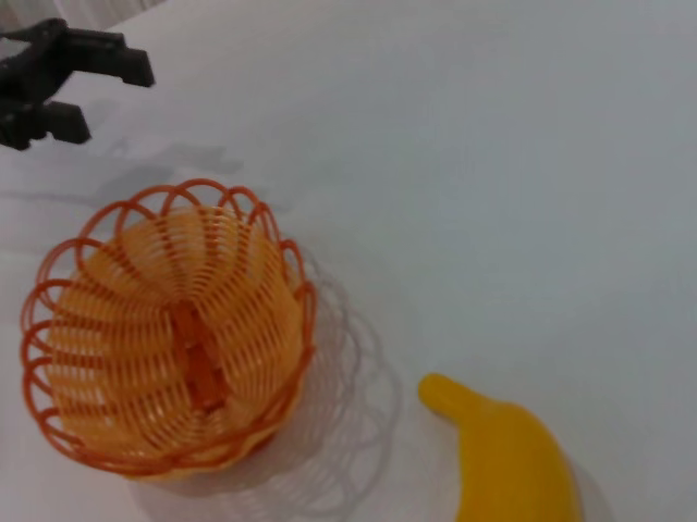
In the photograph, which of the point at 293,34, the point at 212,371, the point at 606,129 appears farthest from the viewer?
the point at 293,34

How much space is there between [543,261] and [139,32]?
1.808 feet

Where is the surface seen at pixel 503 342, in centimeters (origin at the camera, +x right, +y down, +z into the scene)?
(6.1, 3.3, 27.3)

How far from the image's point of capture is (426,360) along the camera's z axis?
277mm

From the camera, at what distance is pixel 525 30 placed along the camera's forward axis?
0.47 m

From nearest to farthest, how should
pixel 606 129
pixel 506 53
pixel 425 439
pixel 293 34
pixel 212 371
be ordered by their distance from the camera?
pixel 425 439 → pixel 212 371 → pixel 606 129 → pixel 506 53 → pixel 293 34

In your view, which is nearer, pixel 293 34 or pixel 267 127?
pixel 267 127

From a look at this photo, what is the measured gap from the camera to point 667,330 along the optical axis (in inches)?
10.09

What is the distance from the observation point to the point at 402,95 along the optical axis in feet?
1.47

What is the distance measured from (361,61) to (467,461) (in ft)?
1.18

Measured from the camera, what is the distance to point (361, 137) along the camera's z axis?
42.2 cm

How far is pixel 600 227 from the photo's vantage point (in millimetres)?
306

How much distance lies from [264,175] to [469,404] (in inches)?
9.10

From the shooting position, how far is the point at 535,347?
267 millimetres

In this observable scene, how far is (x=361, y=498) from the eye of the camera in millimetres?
239

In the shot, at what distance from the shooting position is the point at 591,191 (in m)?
0.33

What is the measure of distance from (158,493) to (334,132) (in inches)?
10.05

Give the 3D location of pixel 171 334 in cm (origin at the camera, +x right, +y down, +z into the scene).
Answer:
(-9.1, 3.6, 32.7)

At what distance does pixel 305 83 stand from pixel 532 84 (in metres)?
0.17

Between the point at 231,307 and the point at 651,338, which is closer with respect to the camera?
the point at 651,338

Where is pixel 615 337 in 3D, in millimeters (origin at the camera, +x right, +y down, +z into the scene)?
(102, 30, 260)

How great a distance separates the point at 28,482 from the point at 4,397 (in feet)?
0.20

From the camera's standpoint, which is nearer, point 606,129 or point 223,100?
point 606,129
